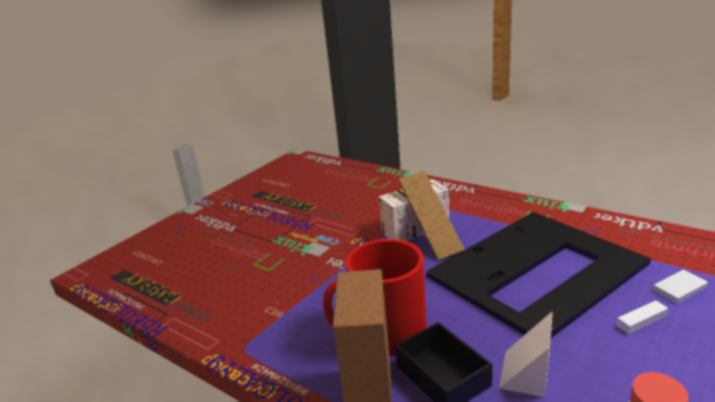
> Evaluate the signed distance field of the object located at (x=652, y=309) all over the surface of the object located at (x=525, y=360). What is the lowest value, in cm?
9
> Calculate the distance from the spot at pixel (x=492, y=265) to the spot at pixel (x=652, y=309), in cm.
18
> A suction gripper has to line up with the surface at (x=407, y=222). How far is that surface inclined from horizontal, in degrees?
90
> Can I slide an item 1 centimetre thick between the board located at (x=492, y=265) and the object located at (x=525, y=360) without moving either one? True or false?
True
